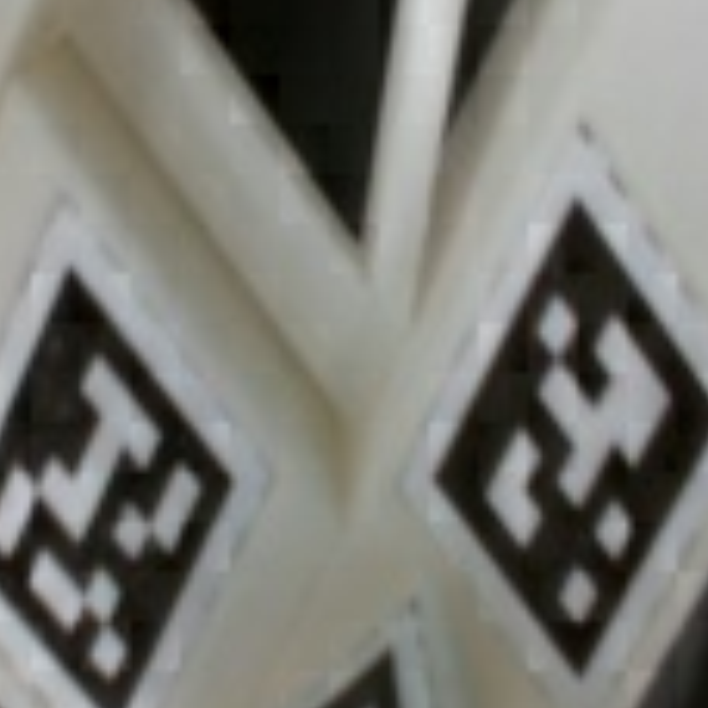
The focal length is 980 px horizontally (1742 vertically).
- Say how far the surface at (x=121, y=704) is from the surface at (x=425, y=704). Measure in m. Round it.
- About 0.03 m.
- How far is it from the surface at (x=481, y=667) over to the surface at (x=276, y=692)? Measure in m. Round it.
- About 0.02 m.
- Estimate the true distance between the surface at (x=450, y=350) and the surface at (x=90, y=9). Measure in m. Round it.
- About 0.04 m.
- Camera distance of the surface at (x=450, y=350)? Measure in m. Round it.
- About 0.10 m.
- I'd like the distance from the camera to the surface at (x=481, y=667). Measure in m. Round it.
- About 0.10 m.
